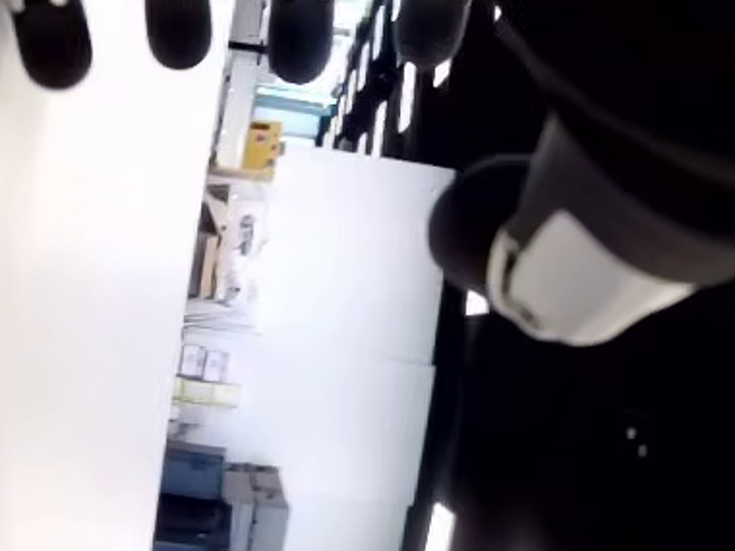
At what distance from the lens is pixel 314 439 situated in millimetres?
3537

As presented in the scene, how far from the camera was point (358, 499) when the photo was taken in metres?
3.539

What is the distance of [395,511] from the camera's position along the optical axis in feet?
11.644

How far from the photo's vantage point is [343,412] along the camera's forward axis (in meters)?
3.534

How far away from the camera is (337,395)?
3530 mm

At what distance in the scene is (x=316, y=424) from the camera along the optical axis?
11.596 ft
